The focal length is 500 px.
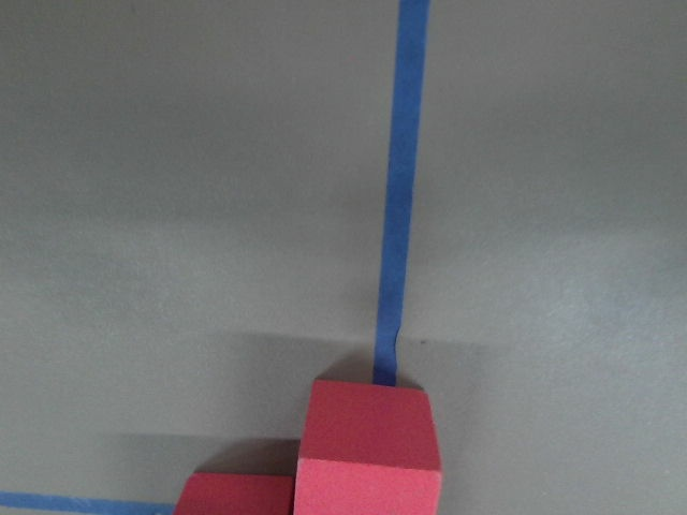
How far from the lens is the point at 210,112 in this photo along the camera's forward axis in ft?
0.602

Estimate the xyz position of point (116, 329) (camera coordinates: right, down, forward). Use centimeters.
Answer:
(-9.7, 3.0, 21.2)

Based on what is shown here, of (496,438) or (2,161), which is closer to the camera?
(2,161)

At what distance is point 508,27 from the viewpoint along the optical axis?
0.560 ft

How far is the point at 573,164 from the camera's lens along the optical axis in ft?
0.603

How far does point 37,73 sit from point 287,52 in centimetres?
9.3

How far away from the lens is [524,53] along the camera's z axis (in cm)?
17.3

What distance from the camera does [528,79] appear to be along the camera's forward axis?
0.176 meters

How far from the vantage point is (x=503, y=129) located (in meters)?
0.181

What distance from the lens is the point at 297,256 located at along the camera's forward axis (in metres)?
0.199

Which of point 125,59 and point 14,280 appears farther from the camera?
point 14,280

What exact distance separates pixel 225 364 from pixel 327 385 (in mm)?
46

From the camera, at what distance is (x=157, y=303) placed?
208mm

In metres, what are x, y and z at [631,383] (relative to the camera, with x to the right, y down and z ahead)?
(0.122, 0.052, 0.210)

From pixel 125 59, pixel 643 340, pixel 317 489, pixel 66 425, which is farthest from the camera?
pixel 66 425

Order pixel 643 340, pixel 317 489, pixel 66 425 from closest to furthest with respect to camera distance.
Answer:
pixel 317 489 < pixel 643 340 < pixel 66 425

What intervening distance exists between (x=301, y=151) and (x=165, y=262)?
0.072m

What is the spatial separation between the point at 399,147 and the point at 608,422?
0.150 m

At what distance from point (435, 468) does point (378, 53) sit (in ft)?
0.460

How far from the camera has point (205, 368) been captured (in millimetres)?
216

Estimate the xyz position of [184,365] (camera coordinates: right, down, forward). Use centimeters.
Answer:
(-6.9, 4.6, 21.6)

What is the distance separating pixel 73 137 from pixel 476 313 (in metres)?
0.171
